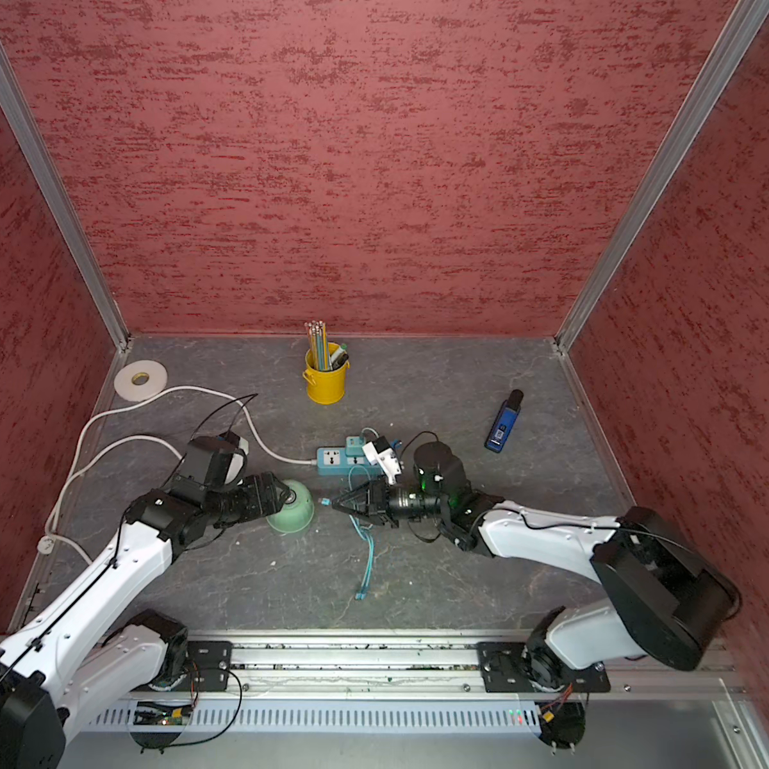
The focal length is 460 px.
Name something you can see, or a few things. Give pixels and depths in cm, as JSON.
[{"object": "white tape roll", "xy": [134, 385], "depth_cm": 112.5}, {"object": "pencils bundle in bucket", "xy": [319, 363], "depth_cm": 104.2}]
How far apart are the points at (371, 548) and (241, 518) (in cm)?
23.1
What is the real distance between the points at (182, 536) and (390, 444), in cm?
38.5
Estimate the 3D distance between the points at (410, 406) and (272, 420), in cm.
32.9
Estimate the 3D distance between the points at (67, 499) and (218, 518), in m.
0.502
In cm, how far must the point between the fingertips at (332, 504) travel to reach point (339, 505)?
1.5
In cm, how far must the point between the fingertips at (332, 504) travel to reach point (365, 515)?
7.1
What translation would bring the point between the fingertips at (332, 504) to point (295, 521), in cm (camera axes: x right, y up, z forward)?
-6.5, -3.4, 1.9
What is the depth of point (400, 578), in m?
0.848
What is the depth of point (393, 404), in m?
1.104
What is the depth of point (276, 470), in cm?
98.9
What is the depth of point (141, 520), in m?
0.558
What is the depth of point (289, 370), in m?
1.169
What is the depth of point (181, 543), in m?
0.574
